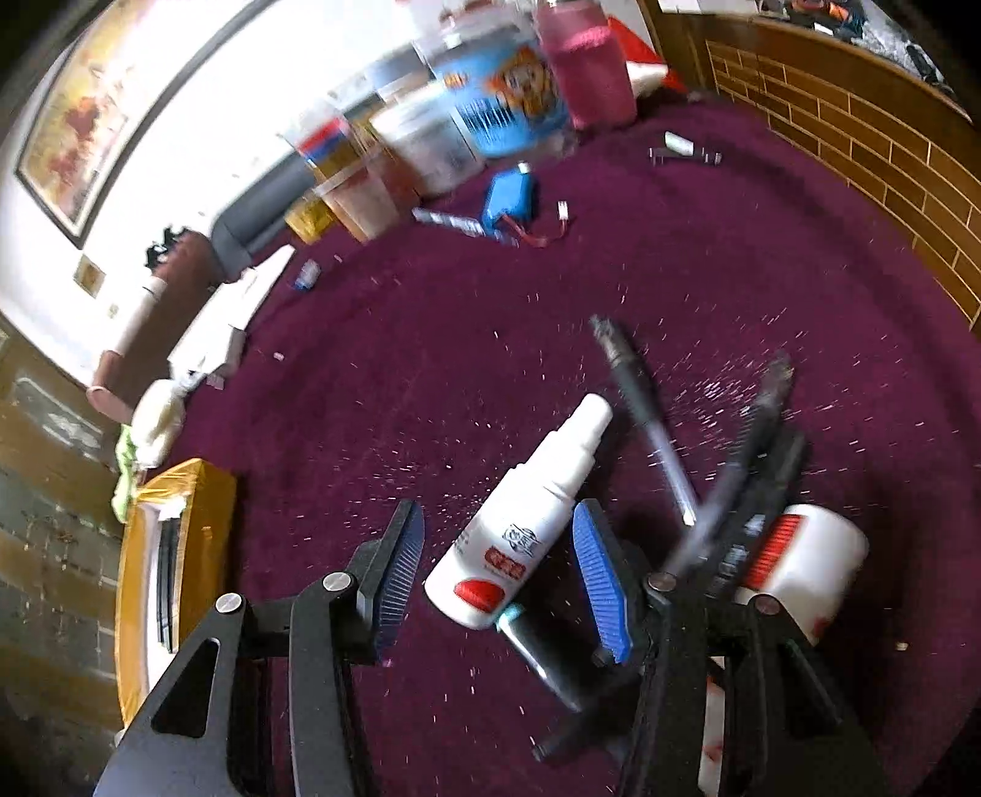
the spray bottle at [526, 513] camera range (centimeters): 13.0
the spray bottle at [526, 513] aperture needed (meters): 0.029
